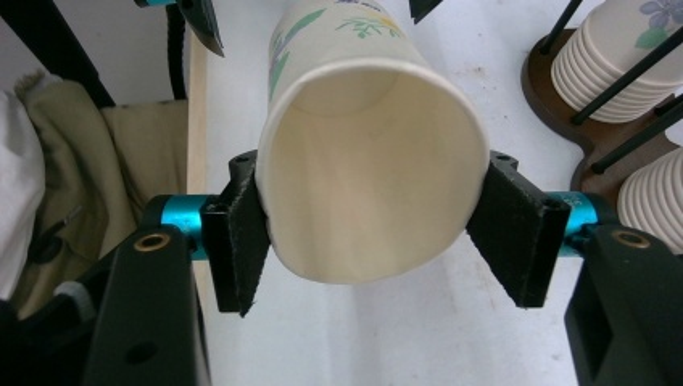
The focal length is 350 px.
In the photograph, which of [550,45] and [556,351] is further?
[550,45]

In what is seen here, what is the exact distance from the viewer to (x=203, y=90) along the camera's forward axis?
0.260 metres

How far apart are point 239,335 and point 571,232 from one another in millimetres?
174

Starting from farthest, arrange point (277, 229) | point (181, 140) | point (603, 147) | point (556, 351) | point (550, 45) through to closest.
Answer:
point (181, 140) > point (550, 45) > point (603, 147) > point (556, 351) > point (277, 229)

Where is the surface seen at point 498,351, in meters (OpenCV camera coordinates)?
(0.088, 0.088, 0.193)

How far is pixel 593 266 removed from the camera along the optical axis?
65 mm

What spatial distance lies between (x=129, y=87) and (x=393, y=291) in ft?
3.682

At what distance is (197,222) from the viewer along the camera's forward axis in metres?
0.075

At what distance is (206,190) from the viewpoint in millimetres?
227

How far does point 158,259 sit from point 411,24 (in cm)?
28.9

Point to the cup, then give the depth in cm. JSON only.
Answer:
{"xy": [371, 185], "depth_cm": 11.8}

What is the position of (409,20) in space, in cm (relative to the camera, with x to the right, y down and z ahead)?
(5.9, -14.6, 29.2)

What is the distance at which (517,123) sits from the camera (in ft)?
0.833

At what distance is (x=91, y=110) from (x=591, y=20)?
426 millimetres

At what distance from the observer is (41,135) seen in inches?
12.05

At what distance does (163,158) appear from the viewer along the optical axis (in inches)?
13.63

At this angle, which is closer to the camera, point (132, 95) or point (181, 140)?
point (181, 140)

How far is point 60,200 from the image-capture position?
0.915 ft
